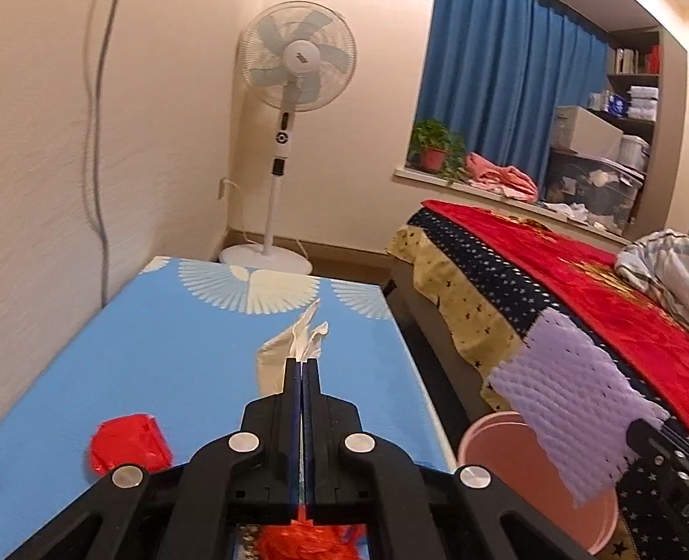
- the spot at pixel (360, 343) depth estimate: 554 millimeters
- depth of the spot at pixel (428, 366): 1205 millimeters
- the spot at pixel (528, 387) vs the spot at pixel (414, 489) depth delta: 183 millimeters
